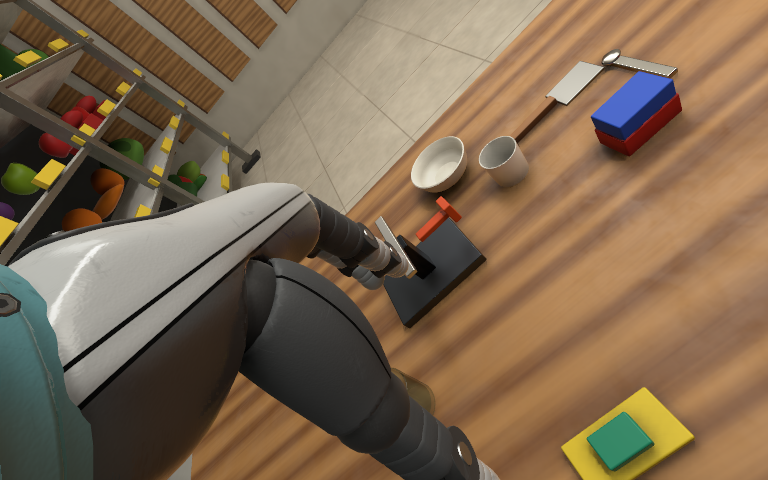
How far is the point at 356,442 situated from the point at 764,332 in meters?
0.41

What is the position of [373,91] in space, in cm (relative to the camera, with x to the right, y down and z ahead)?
(-8.3, -117.5, 295.1)

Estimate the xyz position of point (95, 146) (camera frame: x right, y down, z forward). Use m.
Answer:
(-1.670, -0.541, 2.159)

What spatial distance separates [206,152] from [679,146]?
16.390ft

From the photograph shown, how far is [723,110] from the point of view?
431mm

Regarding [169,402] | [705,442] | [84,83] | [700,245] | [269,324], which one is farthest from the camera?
[84,83]

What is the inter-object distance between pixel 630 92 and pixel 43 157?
4347mm

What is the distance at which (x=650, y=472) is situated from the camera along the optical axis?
0.33m

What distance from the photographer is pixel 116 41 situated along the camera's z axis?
12.286ft

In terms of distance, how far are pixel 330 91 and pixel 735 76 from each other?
3532 mm

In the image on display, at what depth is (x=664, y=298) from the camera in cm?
38.1

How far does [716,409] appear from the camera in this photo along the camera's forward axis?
31.9 cm

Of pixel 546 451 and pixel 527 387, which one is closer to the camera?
pixel 546 451

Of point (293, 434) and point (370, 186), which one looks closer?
point (293, 434)

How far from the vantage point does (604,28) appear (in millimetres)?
614

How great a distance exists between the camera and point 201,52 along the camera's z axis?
4.03 metres

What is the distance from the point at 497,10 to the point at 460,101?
1981 mm

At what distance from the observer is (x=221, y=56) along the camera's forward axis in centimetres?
410.4

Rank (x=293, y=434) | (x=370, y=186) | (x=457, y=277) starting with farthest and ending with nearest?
(x=370, y=186)
(x=293, y=434)
(x=457, y=277)

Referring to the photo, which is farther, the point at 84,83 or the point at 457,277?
the point at 84,83

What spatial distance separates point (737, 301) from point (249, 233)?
0.44 meters

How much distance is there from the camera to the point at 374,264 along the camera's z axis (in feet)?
0.60

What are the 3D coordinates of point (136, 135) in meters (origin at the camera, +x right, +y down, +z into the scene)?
(-2.829, -1.194, 4.263)
